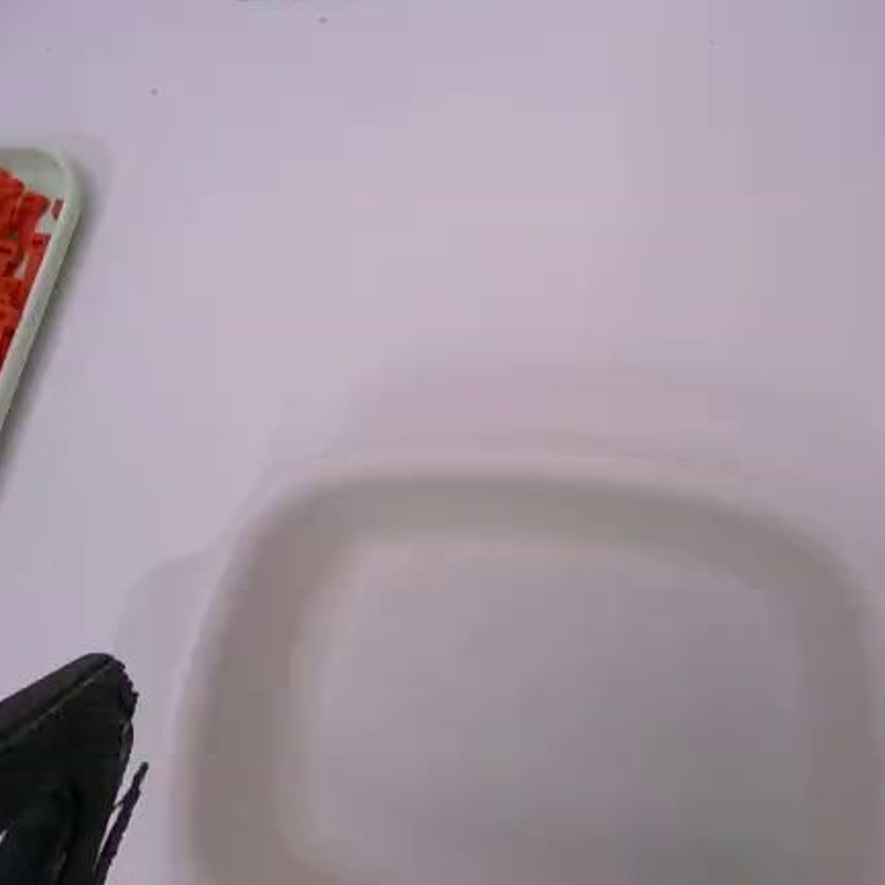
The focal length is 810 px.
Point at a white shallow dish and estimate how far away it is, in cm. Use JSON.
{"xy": [485, 668], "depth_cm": 24.7}
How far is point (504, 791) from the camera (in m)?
0.233
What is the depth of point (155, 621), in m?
0.272
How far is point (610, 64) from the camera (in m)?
0.333
